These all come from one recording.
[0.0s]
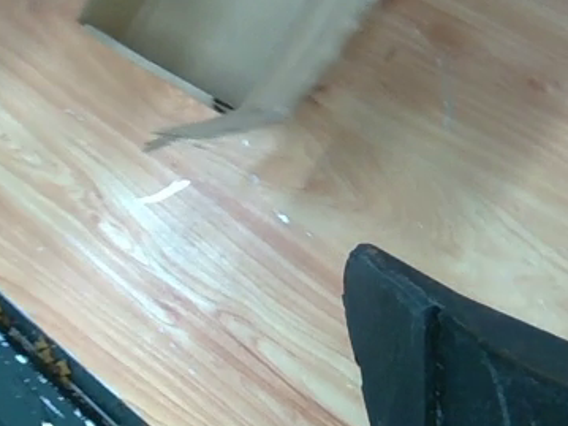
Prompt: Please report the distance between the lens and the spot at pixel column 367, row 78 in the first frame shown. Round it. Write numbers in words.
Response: thirty-seven centimetres

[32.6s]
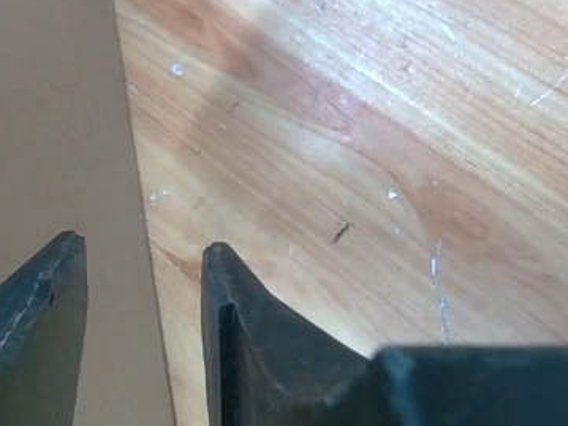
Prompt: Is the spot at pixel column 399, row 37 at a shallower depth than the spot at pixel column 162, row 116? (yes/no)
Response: yes

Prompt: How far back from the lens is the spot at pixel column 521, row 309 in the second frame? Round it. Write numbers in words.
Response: seventeen centimetres

